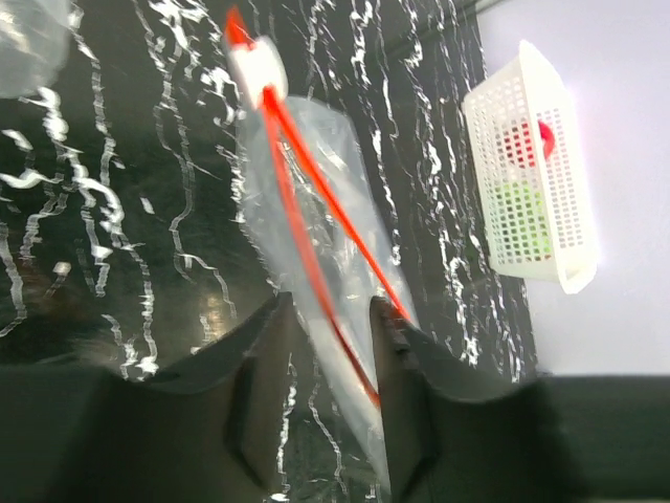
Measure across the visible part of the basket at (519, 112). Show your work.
Actual span ≈ 29.7 cm
Opposite edges: (511, 62), (548, 280)
Span in the image = √((548 − 511)² + (280 − 62)²) = 221 px
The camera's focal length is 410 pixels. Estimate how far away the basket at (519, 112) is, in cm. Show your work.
Distance = focal length × actual span / span in the image = 410 × 29.7 / 221 = 55.1 cm
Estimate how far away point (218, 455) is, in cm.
3.0
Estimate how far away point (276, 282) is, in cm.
31.5
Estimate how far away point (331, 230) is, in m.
0.37
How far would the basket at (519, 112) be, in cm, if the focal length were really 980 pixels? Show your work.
Distance = focal length × actual span / span in the image = 980 × 29.7 / 221 = 131.7 cm
